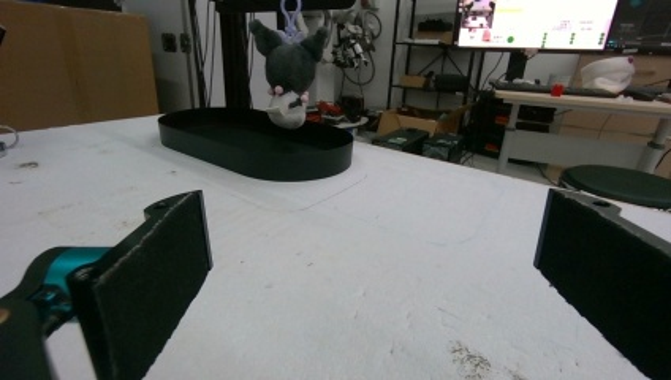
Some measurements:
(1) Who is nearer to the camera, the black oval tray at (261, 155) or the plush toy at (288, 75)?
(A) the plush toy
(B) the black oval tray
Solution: B
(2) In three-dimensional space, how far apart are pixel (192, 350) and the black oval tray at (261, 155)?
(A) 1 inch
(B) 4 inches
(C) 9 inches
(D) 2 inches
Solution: C
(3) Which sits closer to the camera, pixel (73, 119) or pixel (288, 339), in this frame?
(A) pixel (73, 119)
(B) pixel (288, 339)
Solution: B
